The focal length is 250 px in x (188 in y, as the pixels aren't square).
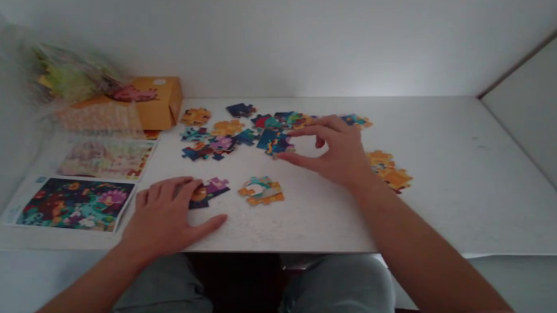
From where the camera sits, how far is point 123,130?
1.420 feet

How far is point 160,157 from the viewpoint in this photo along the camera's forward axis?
43.6 centimetres

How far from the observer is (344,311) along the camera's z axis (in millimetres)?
341

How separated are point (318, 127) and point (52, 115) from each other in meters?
0.44

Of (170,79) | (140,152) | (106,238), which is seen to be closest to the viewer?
(106,238)

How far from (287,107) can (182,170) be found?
0.953 feet

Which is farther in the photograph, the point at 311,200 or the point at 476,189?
the point at 476,189

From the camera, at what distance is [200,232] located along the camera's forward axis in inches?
12.39

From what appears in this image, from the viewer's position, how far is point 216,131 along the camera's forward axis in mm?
498

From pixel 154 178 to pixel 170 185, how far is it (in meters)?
0.07

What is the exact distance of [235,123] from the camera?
52.2 cm

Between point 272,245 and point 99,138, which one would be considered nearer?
point 272,245

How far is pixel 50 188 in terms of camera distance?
36.0 cm

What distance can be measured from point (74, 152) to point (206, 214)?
30.1cm

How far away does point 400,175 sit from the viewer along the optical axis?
45.8cm

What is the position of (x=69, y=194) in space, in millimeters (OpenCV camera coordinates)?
(-342, 77, 354)

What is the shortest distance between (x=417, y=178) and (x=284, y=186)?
228mm

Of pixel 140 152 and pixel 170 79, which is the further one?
pixel 170 79

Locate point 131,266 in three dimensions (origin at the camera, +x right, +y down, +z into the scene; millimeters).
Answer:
(-177, 173, 250)

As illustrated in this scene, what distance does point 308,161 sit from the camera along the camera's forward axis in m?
0.38

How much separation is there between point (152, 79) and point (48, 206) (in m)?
0.37

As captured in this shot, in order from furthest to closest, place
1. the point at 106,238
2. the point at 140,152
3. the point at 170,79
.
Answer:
1. the point at 170,79
2. the point at 140,152
3. the point at 106,238

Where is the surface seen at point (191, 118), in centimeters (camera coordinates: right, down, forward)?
(-17.9, -10.1, 51.7)
